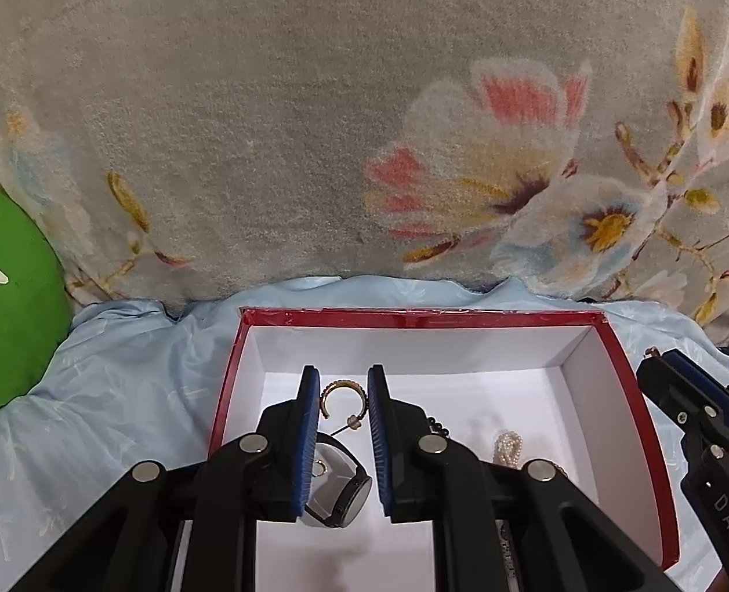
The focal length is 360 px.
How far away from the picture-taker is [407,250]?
1.112 ft

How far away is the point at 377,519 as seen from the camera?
24.1 cm

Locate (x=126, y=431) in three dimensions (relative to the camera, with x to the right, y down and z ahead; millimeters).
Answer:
(-214, 127, 256)

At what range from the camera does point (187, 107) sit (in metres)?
0.209

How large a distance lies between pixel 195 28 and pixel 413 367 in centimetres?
32.7

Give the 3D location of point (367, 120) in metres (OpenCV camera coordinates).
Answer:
(0.004, -0.124, 0.232)

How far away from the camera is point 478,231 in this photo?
323 millimetres

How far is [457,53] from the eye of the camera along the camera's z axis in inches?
7.44

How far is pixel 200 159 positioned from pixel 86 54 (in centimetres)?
13.6

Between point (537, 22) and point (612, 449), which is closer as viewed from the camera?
point (537, 22)

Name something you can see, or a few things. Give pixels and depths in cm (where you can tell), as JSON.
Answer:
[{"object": "red box", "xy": [638, 399], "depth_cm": 22.5}, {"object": "grey floral blanket", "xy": [342, 109], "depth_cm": 22.3}, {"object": "gold hoop earring", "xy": [342, 393]}, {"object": "black-and-white watch", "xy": [342, 492]}]

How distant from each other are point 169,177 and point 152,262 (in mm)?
117

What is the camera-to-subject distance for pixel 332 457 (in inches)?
10.76

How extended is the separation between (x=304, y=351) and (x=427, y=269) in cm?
15.0

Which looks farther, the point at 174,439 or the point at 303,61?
the point at 174,439

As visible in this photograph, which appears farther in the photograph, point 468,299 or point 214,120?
point 468,299

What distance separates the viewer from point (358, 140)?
0.245 metres

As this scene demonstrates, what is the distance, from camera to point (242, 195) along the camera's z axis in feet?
0.911
